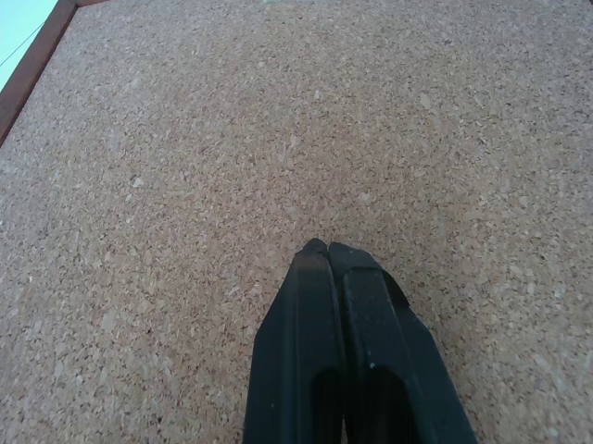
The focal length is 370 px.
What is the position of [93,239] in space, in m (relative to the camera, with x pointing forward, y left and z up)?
(0.129, 0.073, -0.006)

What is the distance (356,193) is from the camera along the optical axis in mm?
117

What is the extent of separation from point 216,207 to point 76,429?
0.243 ft

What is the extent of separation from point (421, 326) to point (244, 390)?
4.9cm

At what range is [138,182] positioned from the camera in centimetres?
13.9

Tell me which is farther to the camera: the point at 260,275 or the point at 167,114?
the point at 167,114

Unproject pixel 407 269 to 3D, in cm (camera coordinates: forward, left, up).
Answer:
(10.1, -3.0, -1.3)

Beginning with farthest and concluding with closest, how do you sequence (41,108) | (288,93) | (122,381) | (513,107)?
(41,108), (288,93), (513,107), (122,381)

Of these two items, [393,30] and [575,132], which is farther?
[393,30]

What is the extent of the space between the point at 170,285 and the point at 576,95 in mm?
146

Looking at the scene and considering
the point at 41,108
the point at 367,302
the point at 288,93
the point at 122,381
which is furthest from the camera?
the point at 41,108

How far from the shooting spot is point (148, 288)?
0.114 metres

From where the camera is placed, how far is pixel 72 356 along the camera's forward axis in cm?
10.7

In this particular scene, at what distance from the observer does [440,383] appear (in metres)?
0.058

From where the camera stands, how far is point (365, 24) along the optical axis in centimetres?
16.2

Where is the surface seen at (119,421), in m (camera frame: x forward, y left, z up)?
(0.095, 0.047, -0.052)

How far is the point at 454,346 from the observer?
8.9 cm

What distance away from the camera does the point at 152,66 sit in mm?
180

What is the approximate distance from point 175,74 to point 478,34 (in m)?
0.133

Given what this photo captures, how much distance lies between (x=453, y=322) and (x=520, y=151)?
6.1 centimetres

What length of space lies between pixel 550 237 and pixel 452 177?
0.031 meters

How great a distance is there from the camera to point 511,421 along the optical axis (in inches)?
3.09
